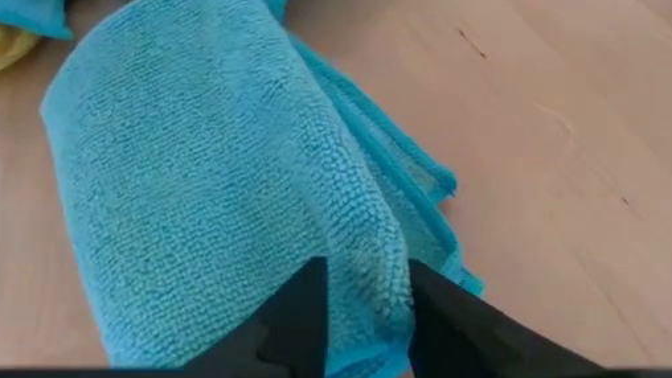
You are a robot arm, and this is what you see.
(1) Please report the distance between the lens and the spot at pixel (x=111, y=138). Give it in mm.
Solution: 136 mm from the camera.
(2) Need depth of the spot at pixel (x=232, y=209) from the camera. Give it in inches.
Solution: It's about 4.7 in away.
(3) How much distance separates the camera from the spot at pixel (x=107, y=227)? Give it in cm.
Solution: 12.4 cm, roughly.
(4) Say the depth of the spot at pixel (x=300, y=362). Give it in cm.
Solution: It's about 6.6 cm away.
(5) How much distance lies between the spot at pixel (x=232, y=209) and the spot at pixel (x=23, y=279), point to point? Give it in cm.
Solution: Straight line: 9.7 cm.
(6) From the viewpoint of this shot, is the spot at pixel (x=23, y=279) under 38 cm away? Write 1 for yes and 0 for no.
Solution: 1
